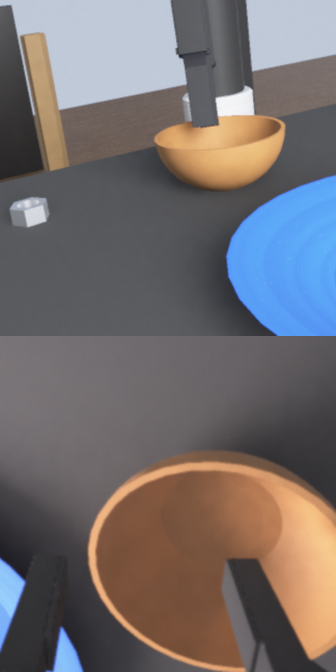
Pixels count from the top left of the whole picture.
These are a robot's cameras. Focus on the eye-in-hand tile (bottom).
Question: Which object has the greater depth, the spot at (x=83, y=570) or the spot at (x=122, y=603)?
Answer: The spot at (x=83, y=570) lies farther out.

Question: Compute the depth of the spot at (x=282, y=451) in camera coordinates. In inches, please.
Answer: 7.2 in.

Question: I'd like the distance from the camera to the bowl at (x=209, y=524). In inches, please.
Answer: Roughly 8.1 in from the viewpoint.

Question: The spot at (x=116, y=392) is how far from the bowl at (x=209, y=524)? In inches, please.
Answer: Straight line: 3.1 in.

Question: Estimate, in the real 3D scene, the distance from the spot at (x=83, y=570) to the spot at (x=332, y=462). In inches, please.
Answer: About 5.7 in apart.

